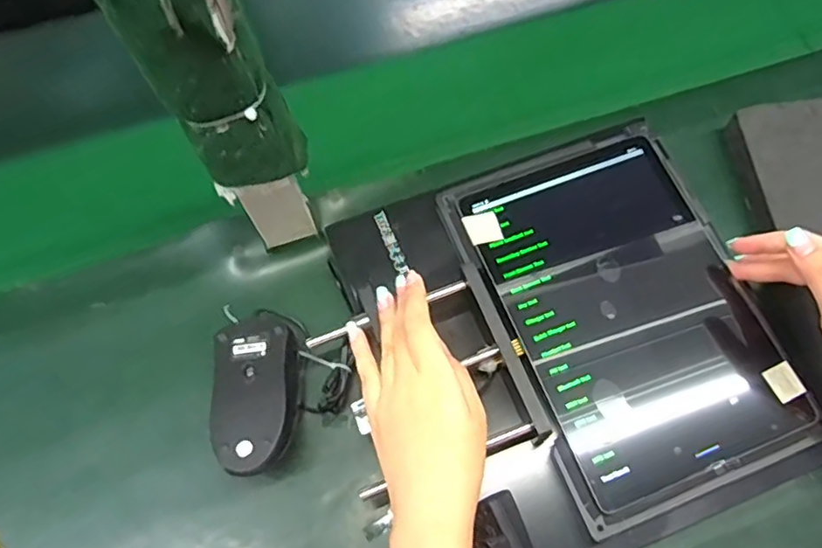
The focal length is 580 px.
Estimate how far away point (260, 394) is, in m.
0.394
